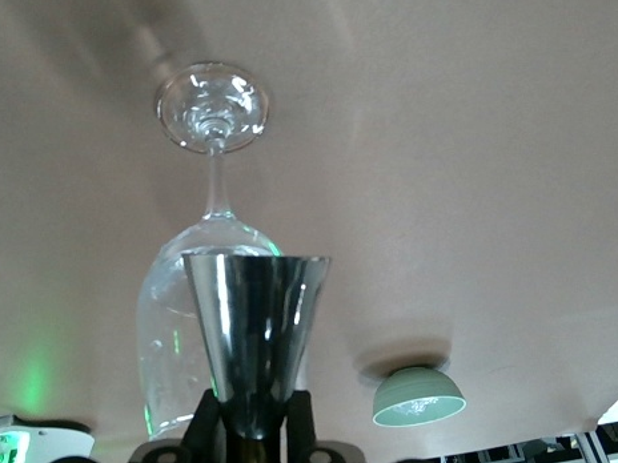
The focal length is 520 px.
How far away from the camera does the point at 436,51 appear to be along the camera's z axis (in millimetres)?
307

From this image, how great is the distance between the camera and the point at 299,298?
0.12 meters

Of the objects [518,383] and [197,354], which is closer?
[197,354]

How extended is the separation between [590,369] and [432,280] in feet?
1.67

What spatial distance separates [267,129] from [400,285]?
26.2 cm

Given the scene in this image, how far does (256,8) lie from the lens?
269 millimetres

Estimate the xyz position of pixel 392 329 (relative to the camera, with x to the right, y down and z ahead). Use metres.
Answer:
(0.100, 0.118, 0.625)

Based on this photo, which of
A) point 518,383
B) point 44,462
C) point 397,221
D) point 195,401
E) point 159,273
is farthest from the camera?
point 518,383

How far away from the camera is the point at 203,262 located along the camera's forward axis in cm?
12.1

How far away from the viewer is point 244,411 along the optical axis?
13.3cm

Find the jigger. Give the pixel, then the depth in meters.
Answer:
[253,319], 0.121 meters

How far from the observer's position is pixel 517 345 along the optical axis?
0.72 meters

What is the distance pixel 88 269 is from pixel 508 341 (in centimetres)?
55.0

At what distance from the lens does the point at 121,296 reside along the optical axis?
1.563ft

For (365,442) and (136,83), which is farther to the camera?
(365,442)

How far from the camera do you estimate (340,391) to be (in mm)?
787

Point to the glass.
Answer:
(169, 346)

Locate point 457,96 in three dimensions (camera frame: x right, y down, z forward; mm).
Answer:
(95, -87, 338)

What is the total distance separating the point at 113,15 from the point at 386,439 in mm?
1039
